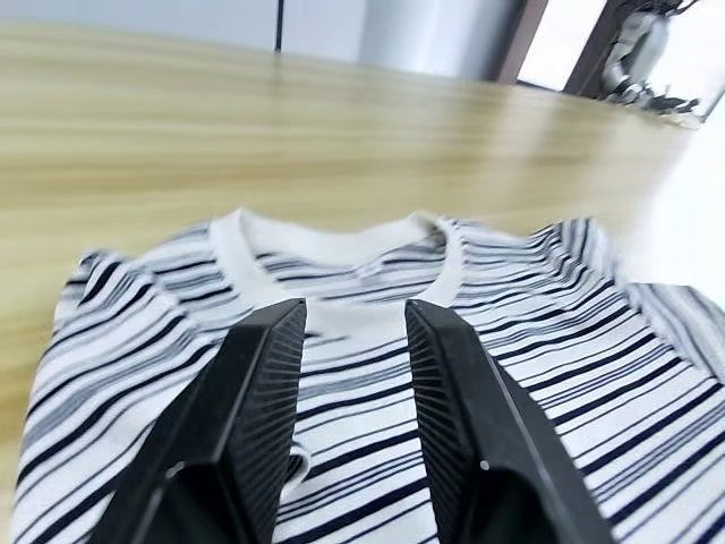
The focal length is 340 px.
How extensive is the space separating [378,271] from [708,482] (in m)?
0.17

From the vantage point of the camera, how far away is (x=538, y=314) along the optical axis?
0.20 metres

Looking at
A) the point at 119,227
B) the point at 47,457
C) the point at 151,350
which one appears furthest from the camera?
the point at 119,227

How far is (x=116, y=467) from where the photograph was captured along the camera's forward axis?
3.79 inches

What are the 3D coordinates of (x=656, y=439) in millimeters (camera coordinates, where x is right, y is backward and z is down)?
(129, -151, 65)

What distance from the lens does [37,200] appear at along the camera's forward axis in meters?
0.20

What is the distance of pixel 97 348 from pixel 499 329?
0.589ft

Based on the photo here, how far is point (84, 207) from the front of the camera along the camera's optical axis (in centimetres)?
20.2

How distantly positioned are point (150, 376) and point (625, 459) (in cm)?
18.6

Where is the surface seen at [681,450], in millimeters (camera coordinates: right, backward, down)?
(139, -148, 69)

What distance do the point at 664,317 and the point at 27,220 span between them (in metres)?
0.38

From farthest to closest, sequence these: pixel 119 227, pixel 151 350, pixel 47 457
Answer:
pixel 119 227 → pixel 151 350 → pixel 47 457

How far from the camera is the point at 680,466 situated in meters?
0.14

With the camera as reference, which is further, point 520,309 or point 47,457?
point 520,309

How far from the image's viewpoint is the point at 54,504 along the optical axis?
0.283ft

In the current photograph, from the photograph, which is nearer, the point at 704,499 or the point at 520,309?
the point at 704,499

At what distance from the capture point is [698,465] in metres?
0.14

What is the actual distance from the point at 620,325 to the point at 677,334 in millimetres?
40

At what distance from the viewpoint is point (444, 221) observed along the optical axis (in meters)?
0.24

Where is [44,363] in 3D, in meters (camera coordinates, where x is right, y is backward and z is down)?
(-0.108, -0.115, 0.024)

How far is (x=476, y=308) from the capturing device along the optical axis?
0.20 m

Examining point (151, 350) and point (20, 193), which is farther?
point (20, 193)
